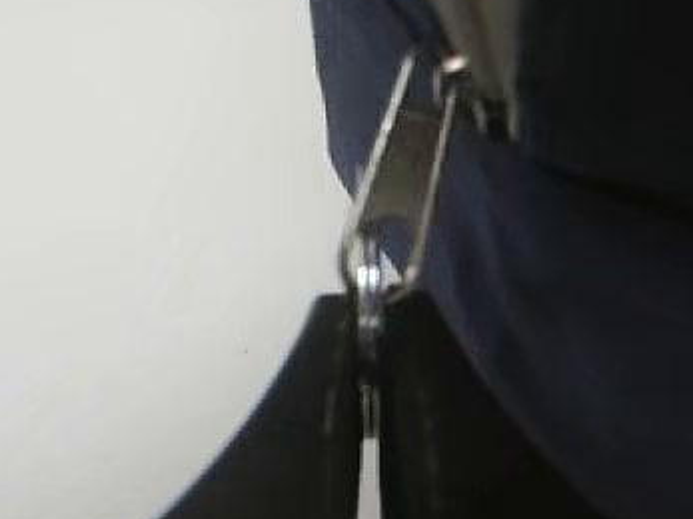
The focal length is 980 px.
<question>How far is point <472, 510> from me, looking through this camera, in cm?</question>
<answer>approx. 7.6 centimeters</answer>
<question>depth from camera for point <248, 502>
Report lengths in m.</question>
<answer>approx. 0.078 meters</answer>
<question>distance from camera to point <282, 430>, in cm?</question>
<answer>approx. 8.9 centimeters</answer>
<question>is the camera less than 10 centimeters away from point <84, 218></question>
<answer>no</answer>
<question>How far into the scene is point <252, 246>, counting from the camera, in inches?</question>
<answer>approx. 8.7 inches</answer>
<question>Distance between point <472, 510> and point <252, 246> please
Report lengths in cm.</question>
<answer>approx. 15.0 centimeters</answer>
